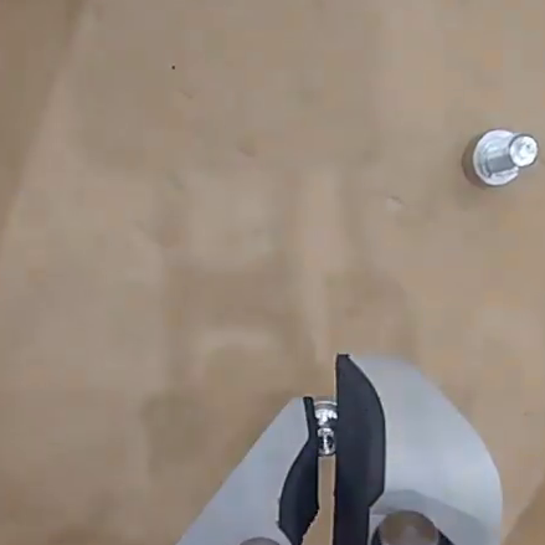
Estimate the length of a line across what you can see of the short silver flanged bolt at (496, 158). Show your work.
True size ≈ 1.7 cm
Edge pixels: (466, 158), (536, 158)
Size in pixels = 536 - 466 = 70 px
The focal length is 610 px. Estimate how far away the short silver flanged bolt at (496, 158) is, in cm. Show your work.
Distance = focal length * true size / size in pixels = 610 * 1.7 / 70 = 14.8 cm
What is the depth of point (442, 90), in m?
0.144
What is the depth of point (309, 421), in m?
0.117
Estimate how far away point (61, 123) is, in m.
0.135
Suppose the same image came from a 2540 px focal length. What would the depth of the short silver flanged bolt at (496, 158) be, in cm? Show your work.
Distance = focal length * true size / size in pixels = 2540 * 1.7 / 70 = 61.7 cm
